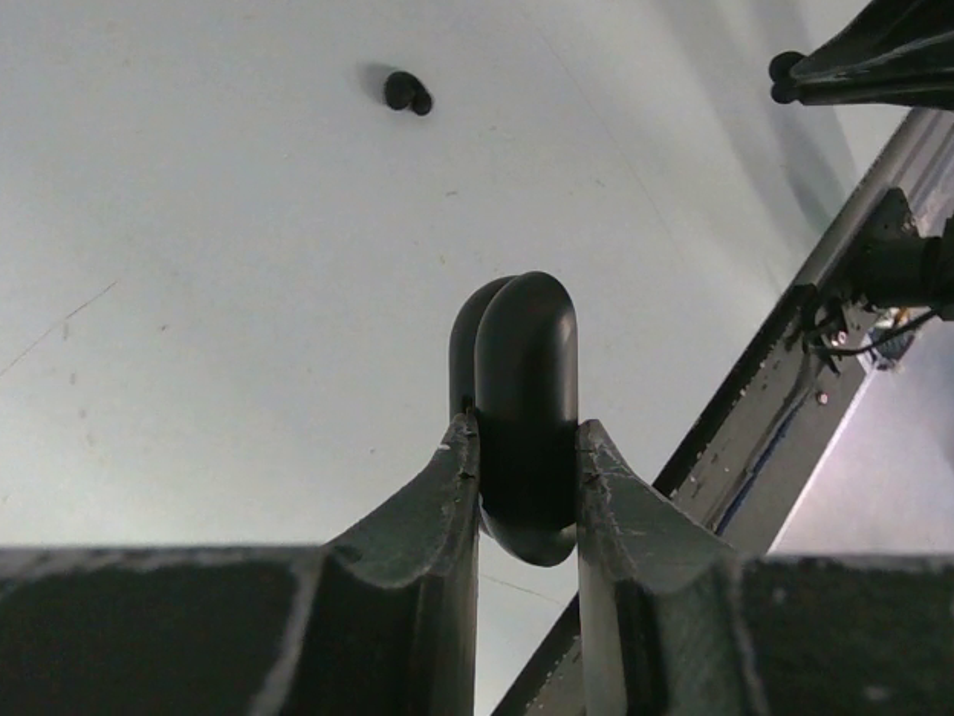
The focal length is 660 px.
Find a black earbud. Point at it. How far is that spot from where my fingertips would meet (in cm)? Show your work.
Where the fingertips would meet: at (537, 434), depth: about 14.9 cm
Black earbud: at (407, 95), depth: about 34.4 cm
Ahead = object depth - fingertip depth = 34.4 - 14.9 = 19.5 cm
Right of the fingertips: about -7.0 cm
Down from the fingertips: about -15.2 cm
Distance = sqrt(ahead^2 + right^2 + down^2) = sqrt(19.5^2 + (-7.0)^2 + (-15.2)^2) = 25.7 cm
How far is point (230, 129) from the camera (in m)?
0.303
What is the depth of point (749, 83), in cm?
51.9
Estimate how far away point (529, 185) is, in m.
0.400
